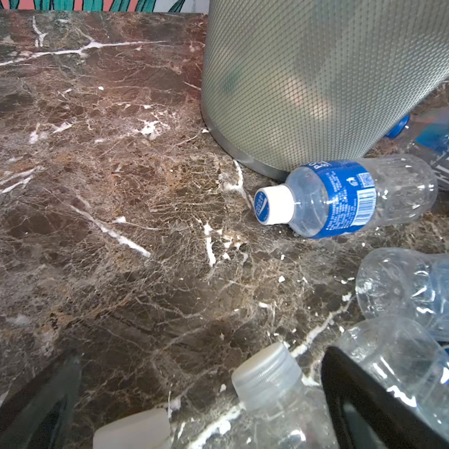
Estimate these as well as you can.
Turning the photo upside down by flipping it top to bottom, on which side would the white-capped bottle located at column 304, row 423 appear, left or right?

right

If something struck the Pocari bottle located at column 342, row 197 on its left as seen in the photo, would the Pocari bottle located at column 342, row 197 move toward the edge or the middle of the frame?

the edge

If a cloth is pulled across the picture starting from the right edge, which gets covered first: the Pocari bottle located at column 342, row 197 or the pale ribbed bottle cap located at column 269, row 373?

the Pocari bottle

Zoomed in at the top of this image and scrolling down, which of the Pocari bottle located at column 342, row 197 or the pale ribbed bottle cap located at column 269, row 373 comes into view first?

the Pocari bottle

Rotate this image 180 degrees: would the pale ribbed bottle cap located at column 269, row 373 then appear lower than the Pocari bottle located at column 342, row 197?

no

